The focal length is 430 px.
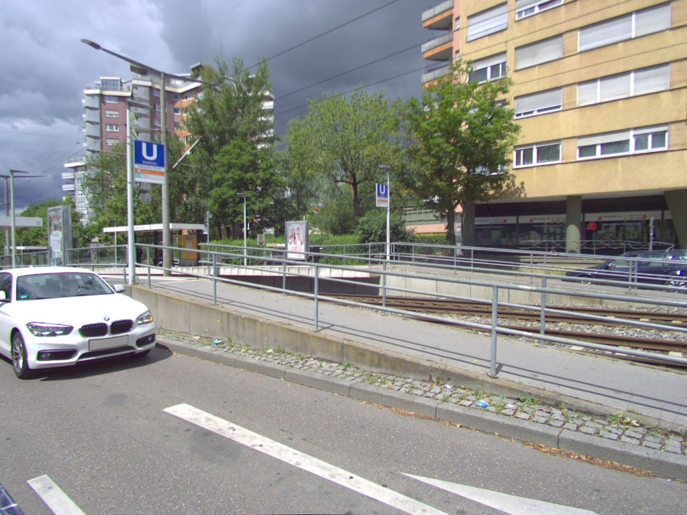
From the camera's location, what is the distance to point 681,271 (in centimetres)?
1430

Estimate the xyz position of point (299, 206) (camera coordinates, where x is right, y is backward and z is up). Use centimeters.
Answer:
(-648, -6118, 709)

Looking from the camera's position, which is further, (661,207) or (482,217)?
(482,217)

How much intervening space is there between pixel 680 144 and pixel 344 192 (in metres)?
32.3

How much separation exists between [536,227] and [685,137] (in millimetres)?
9236

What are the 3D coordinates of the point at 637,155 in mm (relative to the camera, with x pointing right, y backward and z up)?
(14269, -21932, 4834)

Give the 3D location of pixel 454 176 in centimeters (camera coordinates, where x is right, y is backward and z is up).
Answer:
(568, -2253, 407)

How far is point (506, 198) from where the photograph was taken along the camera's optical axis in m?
26.1

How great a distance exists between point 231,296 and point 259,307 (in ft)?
4.46

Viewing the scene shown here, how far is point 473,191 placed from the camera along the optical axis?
972 inches

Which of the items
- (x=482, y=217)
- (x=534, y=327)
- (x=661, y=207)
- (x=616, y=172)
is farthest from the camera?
(x=482, y=217)

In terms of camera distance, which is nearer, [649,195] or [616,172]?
[616,172]

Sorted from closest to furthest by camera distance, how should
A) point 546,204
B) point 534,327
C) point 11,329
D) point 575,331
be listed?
point 11,329 → point 575,331 → point 534,327 → point 546,204

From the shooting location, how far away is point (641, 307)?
11.4 metres

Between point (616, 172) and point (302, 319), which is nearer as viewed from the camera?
point (302, 319)

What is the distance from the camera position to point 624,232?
26.1 m

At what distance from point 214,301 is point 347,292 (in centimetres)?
1039

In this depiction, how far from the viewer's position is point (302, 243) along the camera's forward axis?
2098cm

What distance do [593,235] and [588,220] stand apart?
3.88 ft

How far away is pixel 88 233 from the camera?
67.9 metres

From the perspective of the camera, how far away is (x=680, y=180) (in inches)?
823

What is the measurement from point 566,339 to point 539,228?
74.3 ft

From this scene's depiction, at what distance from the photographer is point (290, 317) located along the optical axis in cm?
663
